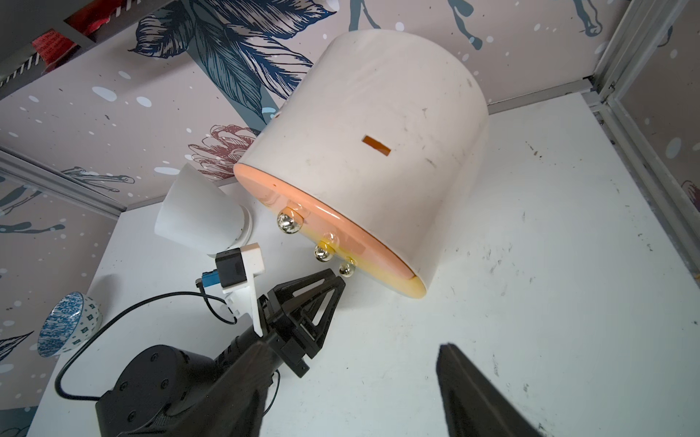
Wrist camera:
**Question:** Is the spot at pixel 431,81 at a shallower depth than the spot at pixel 62,303? Write 1 for yes and 0 for no.
**Answer:** 1

**Question:** is the camera less than 20 centimetres away from the spot at pixel 148,69
Write 1 for yes and 0 for no.
**Answer:** 0

**Question:** The spot at pixel 331,181 vs the spot at pixel 595,166: is the first one farther from the camera? Write 1 for yes and 0 for no.
**Answer:** 0

**Question:** The spot at pixel 148,69 and the spot at pixel 62,303: distance in cm? Say it as you would aloud.
**Answer:** fifty-two centimetres

